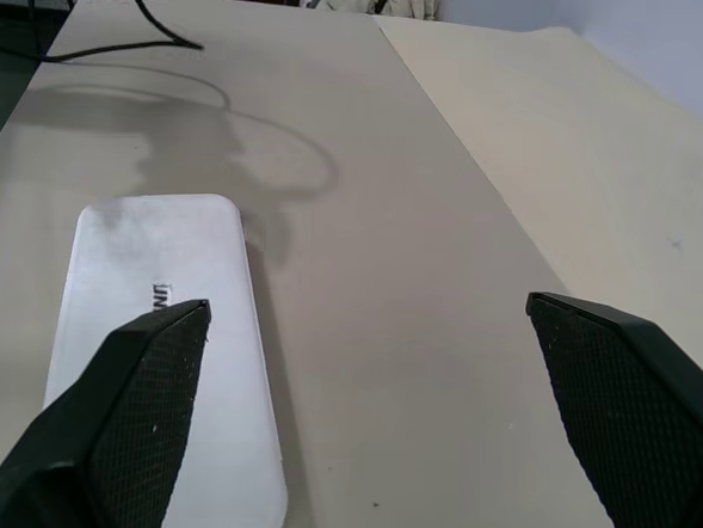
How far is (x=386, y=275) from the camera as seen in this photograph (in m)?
0.31

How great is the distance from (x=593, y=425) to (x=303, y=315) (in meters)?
0.20

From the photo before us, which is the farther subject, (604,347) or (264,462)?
(264,462)

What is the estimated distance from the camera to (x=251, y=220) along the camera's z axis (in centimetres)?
32.3

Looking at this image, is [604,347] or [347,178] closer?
[604,347]

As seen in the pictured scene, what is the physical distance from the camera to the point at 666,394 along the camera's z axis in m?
0.06

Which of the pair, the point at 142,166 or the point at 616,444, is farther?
the point at 142,166

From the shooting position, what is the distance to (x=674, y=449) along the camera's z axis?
0.205ft

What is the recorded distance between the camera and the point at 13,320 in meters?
0.23

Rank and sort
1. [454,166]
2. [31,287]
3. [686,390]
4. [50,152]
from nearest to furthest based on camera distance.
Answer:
1. [686,390]
2. [31,287]
3. [50,152]
4. [454,166]

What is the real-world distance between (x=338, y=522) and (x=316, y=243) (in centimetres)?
17.8

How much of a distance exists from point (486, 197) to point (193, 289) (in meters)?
0.27

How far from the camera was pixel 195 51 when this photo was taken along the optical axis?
492 mm

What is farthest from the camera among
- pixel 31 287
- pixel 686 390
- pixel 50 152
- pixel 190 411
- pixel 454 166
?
pixel 454 166

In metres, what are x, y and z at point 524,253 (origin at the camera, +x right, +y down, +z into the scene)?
(0.133, -0.008, 0.367)

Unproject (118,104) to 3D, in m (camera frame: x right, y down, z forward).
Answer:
(-0.202, -0.138, 0.400)

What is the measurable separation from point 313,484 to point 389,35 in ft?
2.10

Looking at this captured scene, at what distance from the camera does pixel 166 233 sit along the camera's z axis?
26.0 centimetres

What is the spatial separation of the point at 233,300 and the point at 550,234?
0.906 feet

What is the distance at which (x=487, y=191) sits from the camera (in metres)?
0.42

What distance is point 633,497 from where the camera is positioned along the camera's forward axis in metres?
0.07

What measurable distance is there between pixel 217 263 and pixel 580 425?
0.678 feet

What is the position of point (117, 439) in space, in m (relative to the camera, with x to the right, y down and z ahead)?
(-0.030, 0.023, 0.059)
